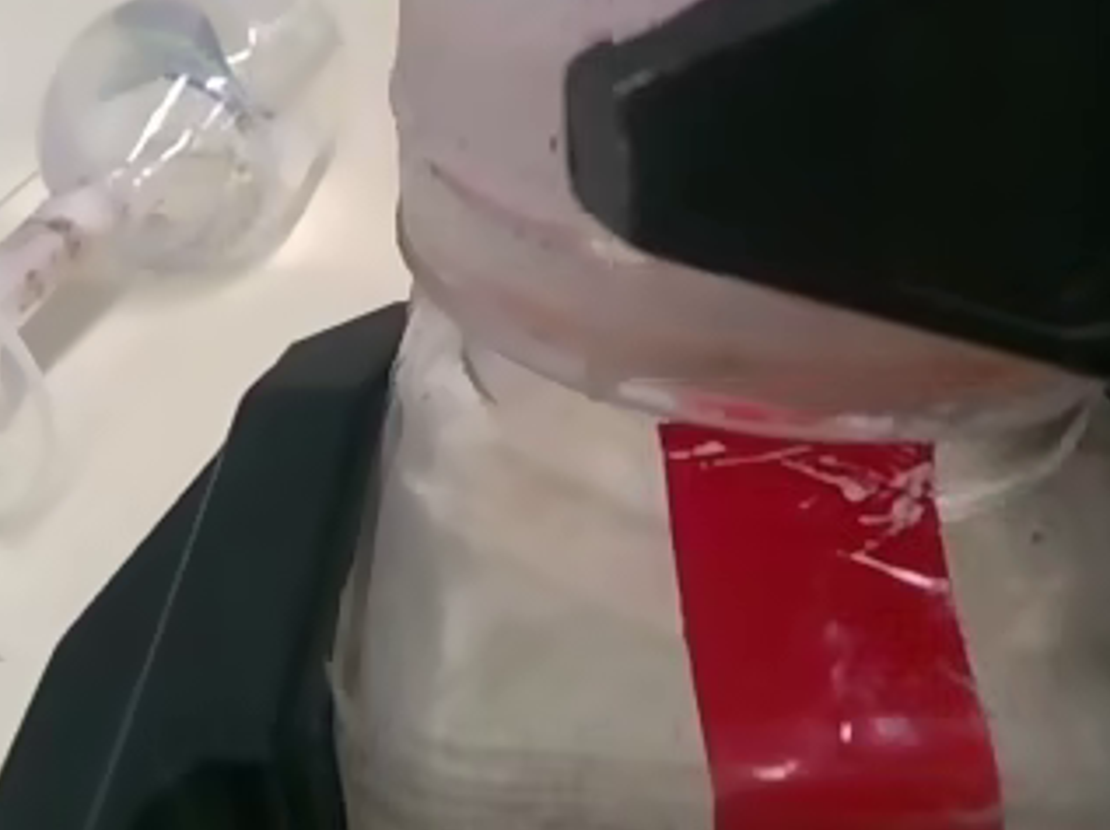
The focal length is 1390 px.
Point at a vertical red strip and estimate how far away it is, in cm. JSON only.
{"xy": [849, 747], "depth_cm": 5.7}
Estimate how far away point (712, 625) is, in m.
0.061
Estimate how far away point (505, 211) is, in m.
0.065
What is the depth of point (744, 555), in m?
0.063
